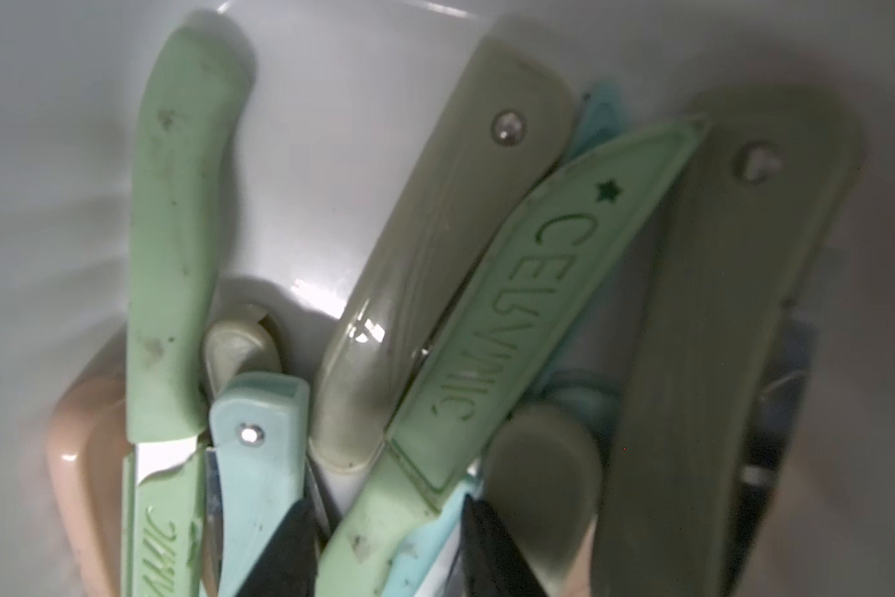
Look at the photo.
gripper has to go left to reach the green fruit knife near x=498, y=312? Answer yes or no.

no

